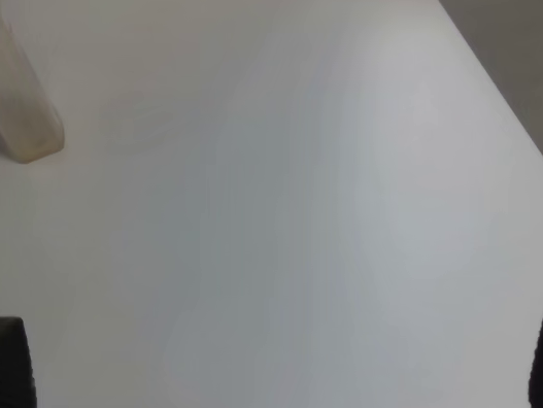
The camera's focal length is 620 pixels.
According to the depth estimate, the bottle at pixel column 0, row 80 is 43.2 centimeters from the camera.
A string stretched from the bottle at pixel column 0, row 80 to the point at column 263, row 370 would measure 26.8 centimeters.
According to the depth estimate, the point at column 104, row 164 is 47.3 centimeters from the camera.
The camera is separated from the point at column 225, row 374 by 35.6 centimeters.
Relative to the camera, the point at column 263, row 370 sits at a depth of 35.6 centimeters.
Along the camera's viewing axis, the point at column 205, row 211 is 43.5 centimeters out.
